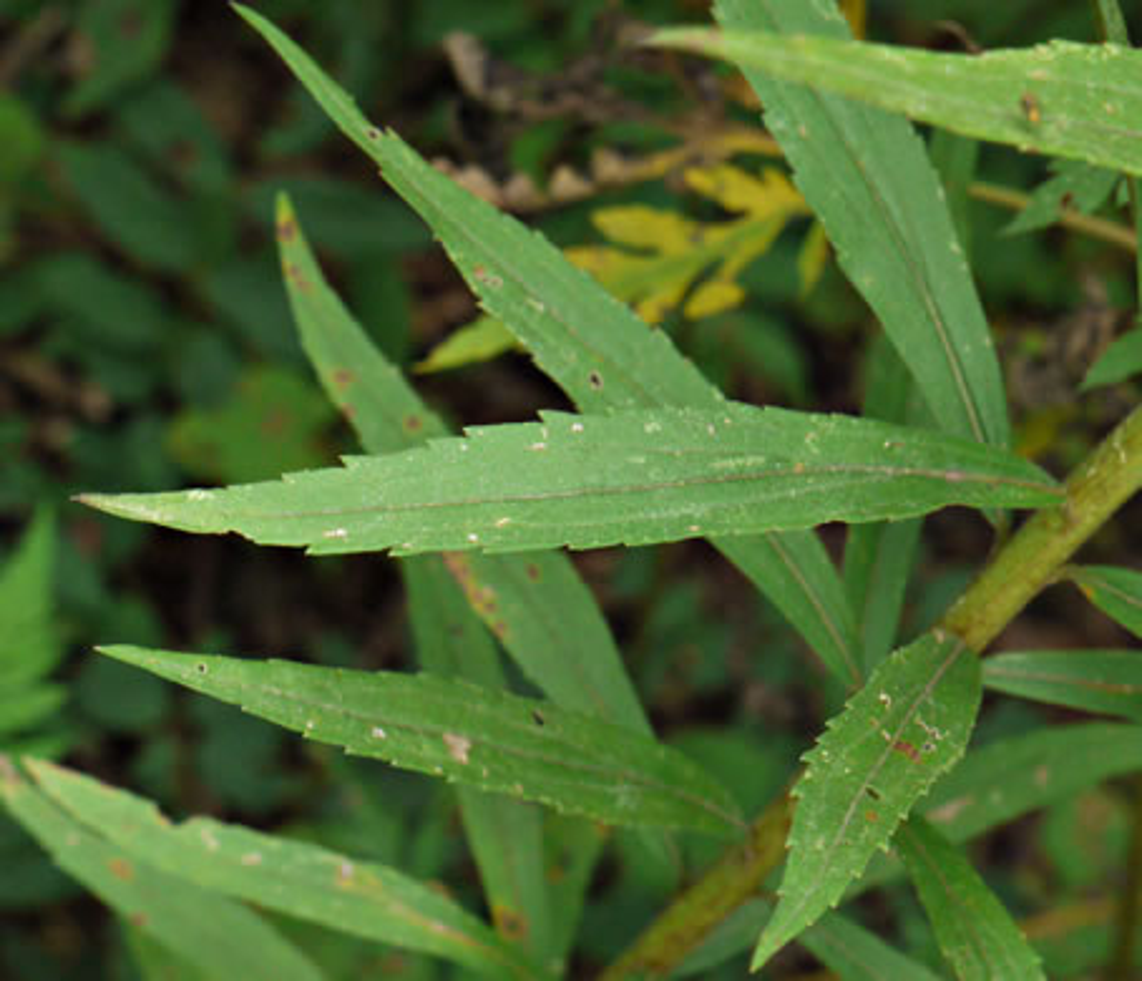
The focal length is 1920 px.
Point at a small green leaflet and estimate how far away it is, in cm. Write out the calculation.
Pixel: (609, 481)
Endpoints: (96, 504), (1032, 466)
Size in pixels = sqrt((1032 - 96)^2 + (504 - 466)^2) = 937 px
Physical size ≈ 9.9 cm
Depth = focal length * physical size / size in pixels = 1920 * 9.9 / 937 = 20.3 cm
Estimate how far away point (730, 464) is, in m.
0.207
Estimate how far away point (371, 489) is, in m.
0.200
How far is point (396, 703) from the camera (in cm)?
23.2
